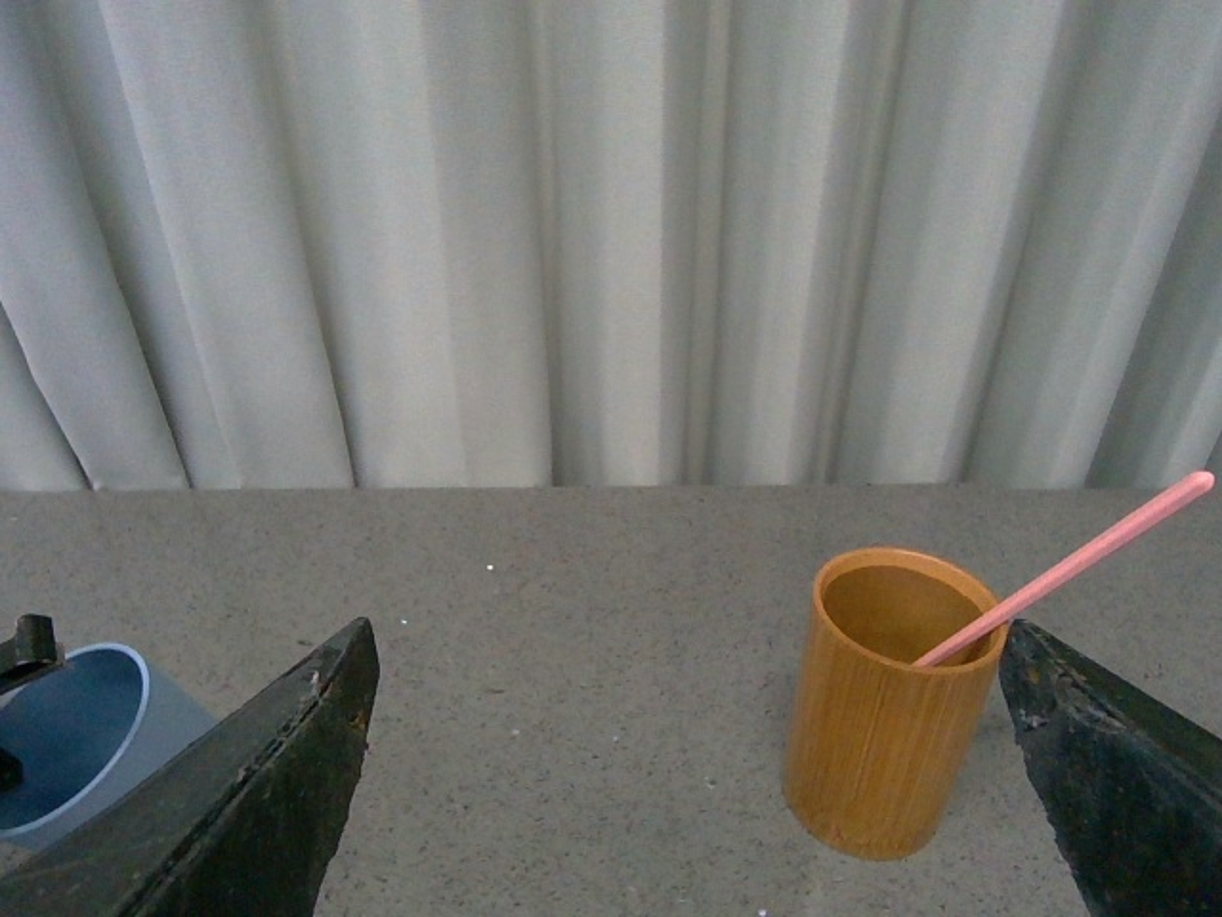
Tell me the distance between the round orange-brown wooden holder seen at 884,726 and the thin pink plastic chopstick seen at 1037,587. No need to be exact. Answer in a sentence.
Measured in 3D, the distance from the round orange-brown wooden holder seen at 884,726 to the thin pink plastic chopstick seen at 1037,587 is 86 millimeters.
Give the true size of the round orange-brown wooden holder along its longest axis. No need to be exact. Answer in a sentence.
Along its longest axis, the round orange-brown wooden holder measures 148 millimeters.
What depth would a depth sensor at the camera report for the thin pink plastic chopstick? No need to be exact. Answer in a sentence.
From the lens, the thin pink plastic chopstick is about 311 millimeters away.
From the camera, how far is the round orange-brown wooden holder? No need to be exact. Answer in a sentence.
The round orange-brown wooden holder lies at roughly 323 millimeters from the camera.
